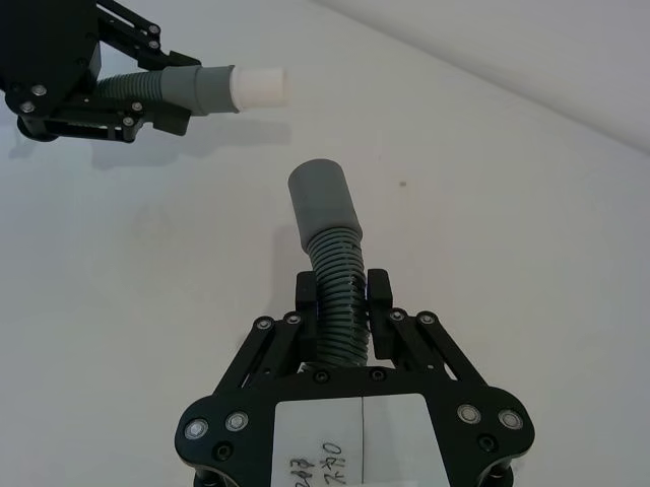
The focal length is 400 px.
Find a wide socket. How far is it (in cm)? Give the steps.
Pixel: (322, 202)
Edge pixels: (294, 209), (349, 194)
Apparent size = √((349 - 294)² + (209 - 194)²) = 57 px
True size ≈ 2.8 cm
Depth = focal length · true size / apparent size = 400 · 2.8 / 57 = 19.6 cm
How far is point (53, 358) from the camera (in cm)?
23.5
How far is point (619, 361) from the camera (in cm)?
21.8
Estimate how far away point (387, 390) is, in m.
0.115
